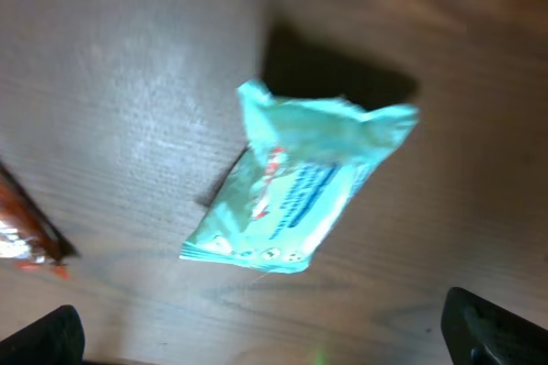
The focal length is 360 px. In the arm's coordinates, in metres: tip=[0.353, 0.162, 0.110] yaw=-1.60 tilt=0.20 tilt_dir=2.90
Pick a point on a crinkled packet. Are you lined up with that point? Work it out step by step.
Crinkled packet: at (322, 142)
Where the gripper would land: (261, 165)
Offset right in the picture ≈ 0.027 m
Offset up in the picture ≈ 0.012 m
Picture right, in the arm's axes = (cos(yaw), sin(yaw)) = (cos(-1.60), sin(-1.60)) = (-0.029, -1.000)
Picture up, in the arm's axes = (-sin(yaw), cos(yaw)) = (1.000, -0.029)
Move = offset right · picture right + offset up · picture up = 0.027 · (-0.029, -1.000) + 0.012 · (1.000, -0.029) = (0.011, -0.027) m
New position = tip + move = (0.353, 0.162) + (0.011, -0.027) = (0.364, 0.135) m
Distance to move = √(0.011² + (-0.027)²) = 0.029 m
Lined up (within 0.02 m)? 0.029 ≥ 0.02, so no
